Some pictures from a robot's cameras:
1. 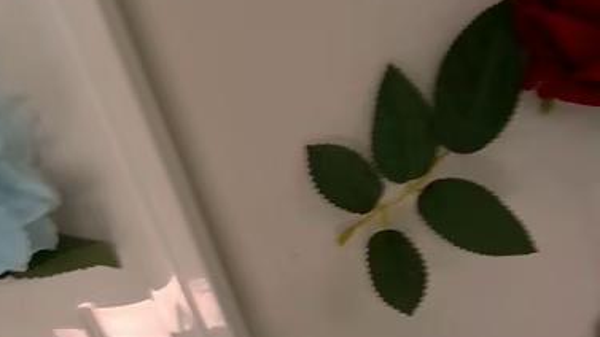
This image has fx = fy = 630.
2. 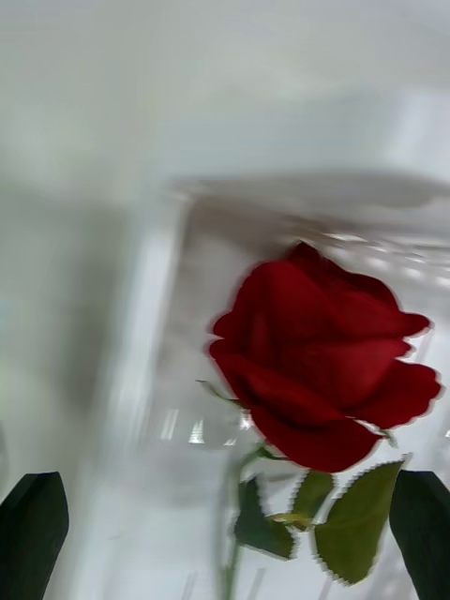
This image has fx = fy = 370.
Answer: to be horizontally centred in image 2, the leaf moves left.
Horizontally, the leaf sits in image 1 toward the right.
